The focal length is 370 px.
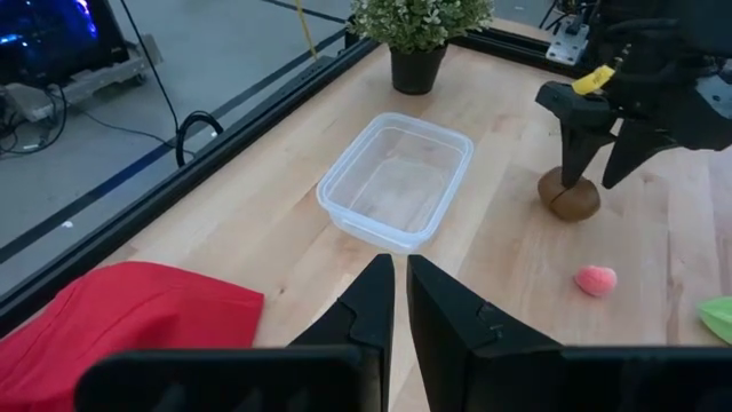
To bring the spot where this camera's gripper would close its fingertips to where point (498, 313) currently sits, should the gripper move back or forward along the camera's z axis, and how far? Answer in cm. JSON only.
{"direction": "back", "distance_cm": 4.0}

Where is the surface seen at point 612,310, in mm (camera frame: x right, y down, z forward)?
(226, 94, 341)

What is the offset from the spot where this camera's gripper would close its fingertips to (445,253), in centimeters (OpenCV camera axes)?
(6.7, 2.5, 26.6)

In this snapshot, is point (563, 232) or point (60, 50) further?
point (60, 50)

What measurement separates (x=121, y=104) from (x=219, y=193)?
80.94 inches

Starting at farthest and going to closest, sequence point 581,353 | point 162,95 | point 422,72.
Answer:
point 162,95 → point 422,72 → point 581,353

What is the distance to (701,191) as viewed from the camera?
1.496 ft

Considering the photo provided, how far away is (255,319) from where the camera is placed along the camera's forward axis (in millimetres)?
310

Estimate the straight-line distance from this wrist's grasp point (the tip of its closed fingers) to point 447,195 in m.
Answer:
0.26

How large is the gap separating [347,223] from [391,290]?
285mm

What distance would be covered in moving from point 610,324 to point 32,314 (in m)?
0.51

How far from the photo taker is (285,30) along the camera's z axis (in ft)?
9.12

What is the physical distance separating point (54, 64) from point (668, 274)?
2.44 m

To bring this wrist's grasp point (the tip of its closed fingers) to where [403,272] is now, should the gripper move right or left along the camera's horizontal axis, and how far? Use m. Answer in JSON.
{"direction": "right", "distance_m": 0.023}

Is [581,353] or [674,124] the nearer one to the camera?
[581,353]

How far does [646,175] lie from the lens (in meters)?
0.47

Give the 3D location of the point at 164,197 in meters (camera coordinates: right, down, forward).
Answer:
(-0.215, -0.013, 0.386)

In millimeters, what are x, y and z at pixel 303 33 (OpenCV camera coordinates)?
(-491, -1324, 2771)

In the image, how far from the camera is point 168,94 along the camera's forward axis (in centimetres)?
214.7

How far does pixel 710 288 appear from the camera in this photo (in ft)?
1.18

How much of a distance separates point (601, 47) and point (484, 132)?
286mm

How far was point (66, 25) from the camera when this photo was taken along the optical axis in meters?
1.78

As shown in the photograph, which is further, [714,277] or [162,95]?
[162,95]

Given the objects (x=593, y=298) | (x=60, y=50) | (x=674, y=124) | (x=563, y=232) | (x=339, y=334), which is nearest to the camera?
(x=339, y=334)

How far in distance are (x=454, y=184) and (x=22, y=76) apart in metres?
2.21

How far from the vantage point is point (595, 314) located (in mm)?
337

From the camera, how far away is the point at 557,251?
0.38 metres
